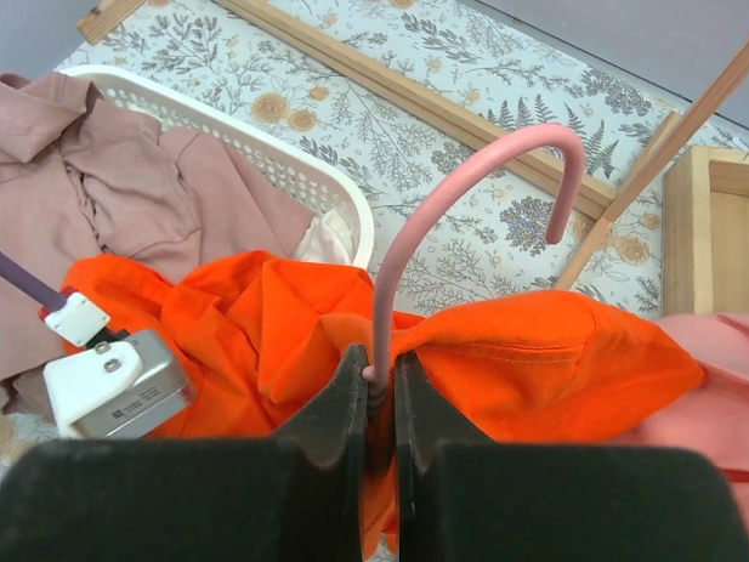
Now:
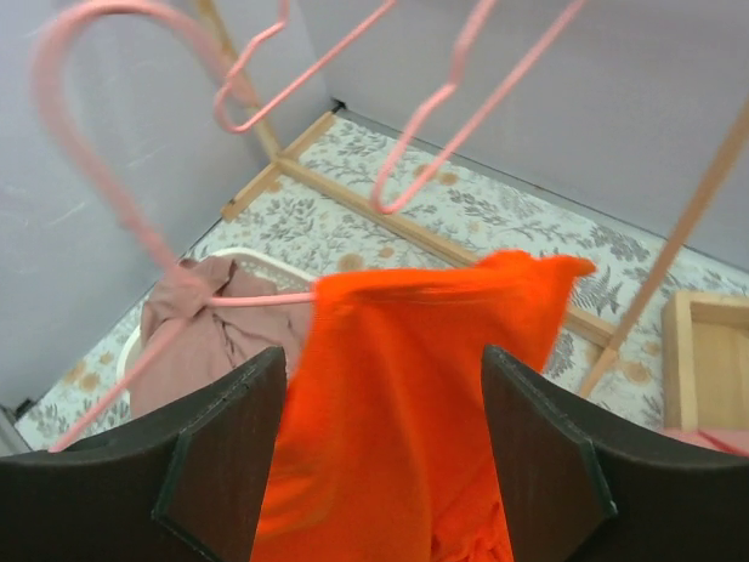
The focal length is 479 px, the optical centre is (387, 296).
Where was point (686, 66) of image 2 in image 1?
out of view
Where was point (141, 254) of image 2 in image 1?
out of view
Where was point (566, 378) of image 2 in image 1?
[548, 255]
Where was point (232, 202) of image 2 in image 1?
[95, 11]
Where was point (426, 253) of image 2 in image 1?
[373, 95]
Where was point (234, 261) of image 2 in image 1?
[95, 86]
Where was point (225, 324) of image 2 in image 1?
[83, 176]
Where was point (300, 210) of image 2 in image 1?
[198, 32]
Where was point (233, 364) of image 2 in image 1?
[97, 231]
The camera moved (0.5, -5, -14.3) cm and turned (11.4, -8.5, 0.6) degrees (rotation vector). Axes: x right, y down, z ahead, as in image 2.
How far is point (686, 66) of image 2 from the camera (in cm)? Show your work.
Same point in image 1: out of view, so can't triangulate
Estimated depth ≈ 48.0 cm
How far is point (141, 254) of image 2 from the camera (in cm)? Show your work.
Same point in image 1: out of view, so can't triangulate
Estimated depth ≈ 76.0 cm
